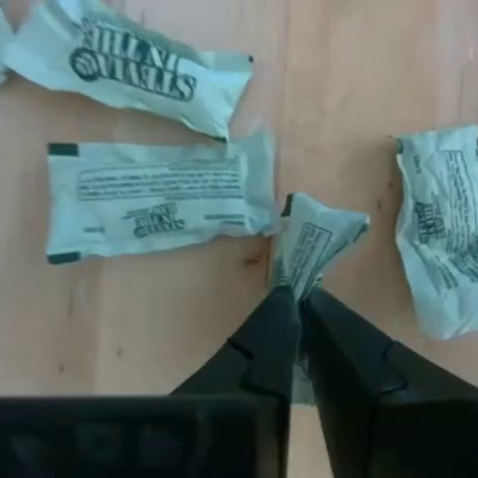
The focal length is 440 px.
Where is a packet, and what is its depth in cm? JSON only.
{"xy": [85, 52], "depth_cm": 10.9}
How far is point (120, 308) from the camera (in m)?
0.116
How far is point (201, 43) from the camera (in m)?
0.120
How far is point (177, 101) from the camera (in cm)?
10.9
